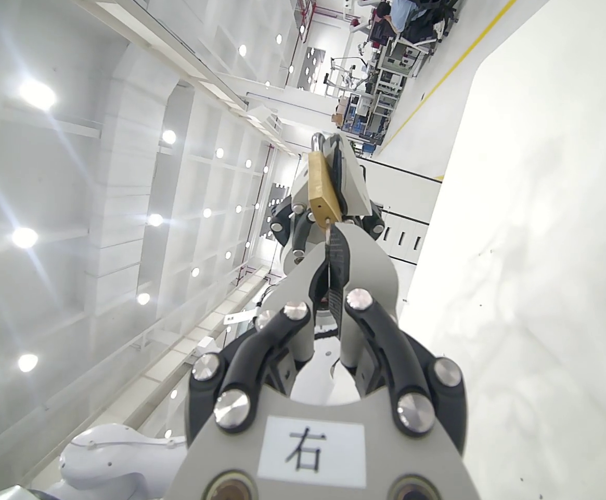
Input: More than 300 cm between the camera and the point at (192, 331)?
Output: Yes.
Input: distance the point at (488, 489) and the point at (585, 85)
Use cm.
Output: 41 cm.
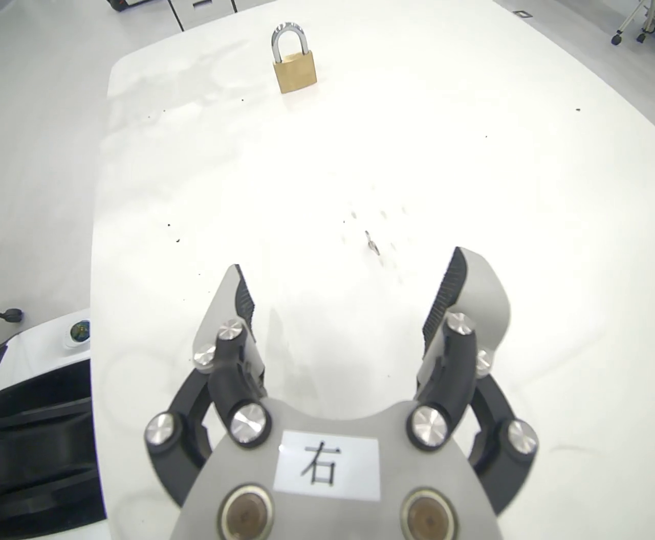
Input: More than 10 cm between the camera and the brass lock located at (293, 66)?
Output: Yes.
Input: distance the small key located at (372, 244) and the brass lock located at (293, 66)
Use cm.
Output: 22 cm.
